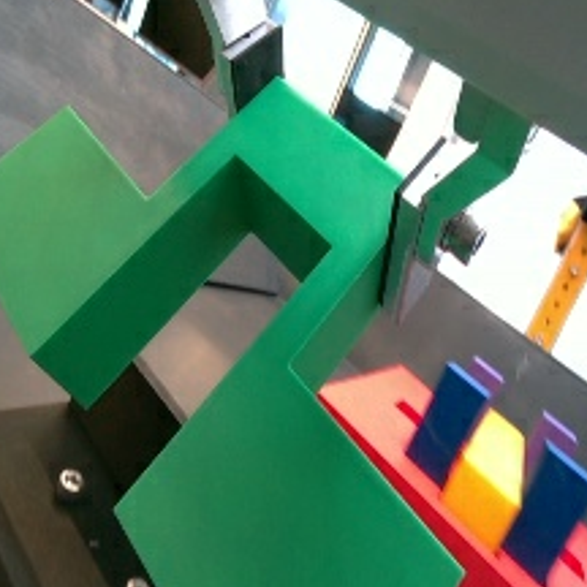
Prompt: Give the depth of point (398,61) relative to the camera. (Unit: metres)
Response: 1.714

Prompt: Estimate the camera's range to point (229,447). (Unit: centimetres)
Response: 9.0

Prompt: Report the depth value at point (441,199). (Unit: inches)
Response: 3.9

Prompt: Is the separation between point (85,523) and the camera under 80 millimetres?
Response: No.

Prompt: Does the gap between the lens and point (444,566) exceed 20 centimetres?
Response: No.

